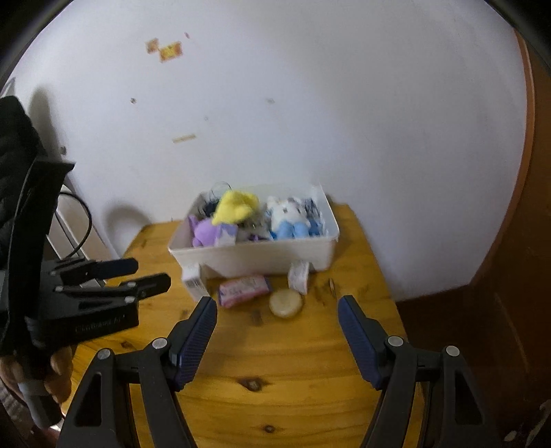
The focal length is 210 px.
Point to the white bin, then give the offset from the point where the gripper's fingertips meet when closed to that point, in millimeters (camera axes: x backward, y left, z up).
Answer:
(276, 253), offset (-232, 1, 5)

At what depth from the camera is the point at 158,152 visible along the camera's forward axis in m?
0.483

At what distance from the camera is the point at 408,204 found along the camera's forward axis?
0.575 meters

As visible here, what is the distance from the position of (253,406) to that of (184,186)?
54.4cm

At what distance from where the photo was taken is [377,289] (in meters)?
0.339

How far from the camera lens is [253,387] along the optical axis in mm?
231

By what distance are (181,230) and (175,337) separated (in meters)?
0.385

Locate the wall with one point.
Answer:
[344,121]

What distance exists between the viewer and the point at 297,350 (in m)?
0.272

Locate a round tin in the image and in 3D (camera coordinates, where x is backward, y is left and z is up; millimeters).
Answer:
(286, 303), at (-327, -16, -109)

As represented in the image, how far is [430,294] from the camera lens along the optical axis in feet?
2.946

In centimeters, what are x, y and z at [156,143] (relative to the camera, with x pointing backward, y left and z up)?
(-46.8, 32.3, 24.7)

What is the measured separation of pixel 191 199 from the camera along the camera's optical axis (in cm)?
57.3

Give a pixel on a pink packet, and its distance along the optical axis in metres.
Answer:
(245, 290), 0.349 metres

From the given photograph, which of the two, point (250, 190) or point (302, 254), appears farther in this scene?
point (250, 190)

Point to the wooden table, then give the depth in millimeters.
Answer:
(293, 379), 236 millimeters

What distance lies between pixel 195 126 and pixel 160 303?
413mm

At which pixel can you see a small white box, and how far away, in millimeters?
[194,283], 338 millimeters

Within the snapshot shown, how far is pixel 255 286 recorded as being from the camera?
0.354 meters

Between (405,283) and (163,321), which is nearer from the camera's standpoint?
(163,321)

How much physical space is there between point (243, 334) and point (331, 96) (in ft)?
1.697

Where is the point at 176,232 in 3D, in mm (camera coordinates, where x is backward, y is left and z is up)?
(-402, 203, 7)
